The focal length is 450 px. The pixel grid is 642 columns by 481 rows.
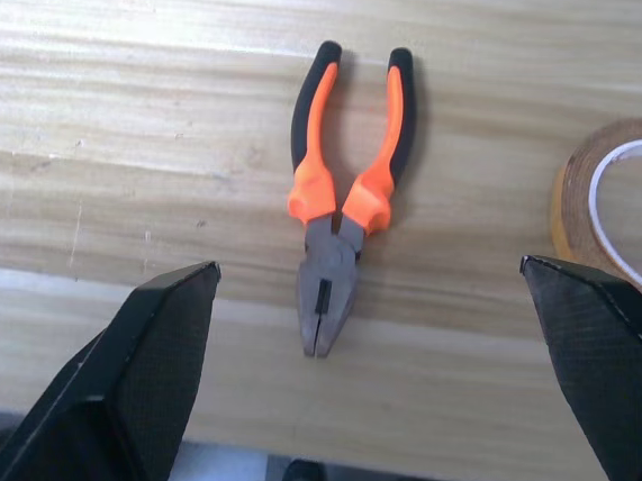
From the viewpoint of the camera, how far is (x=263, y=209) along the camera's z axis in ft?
0.646

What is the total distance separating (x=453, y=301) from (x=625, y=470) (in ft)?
0.373

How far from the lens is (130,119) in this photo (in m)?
0.215

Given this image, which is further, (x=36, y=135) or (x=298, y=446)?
(x=36, y=135)

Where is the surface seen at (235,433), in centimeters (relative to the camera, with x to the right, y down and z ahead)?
(-3.2, 7.2, 16.6)

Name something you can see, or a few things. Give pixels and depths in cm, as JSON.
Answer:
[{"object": "pliers", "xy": [343, 203], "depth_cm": 19.3}]

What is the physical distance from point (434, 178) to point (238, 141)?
0.093m

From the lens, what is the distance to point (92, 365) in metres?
0.064

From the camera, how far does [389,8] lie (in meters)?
0.243

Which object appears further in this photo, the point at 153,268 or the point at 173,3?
the point at 173,3

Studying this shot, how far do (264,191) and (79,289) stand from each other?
0.288 ft

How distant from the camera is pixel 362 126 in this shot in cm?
21.2

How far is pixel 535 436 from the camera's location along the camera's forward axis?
164mm

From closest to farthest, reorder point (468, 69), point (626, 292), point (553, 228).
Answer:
point (626, 292) → point (553, 228) → point (468, 69)

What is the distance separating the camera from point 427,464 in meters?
0.161

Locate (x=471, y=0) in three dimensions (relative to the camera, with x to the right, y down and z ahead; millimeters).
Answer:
(85, -135, 245)

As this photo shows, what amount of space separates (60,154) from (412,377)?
0.187 meters

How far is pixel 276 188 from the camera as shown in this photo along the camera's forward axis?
201 millimetres
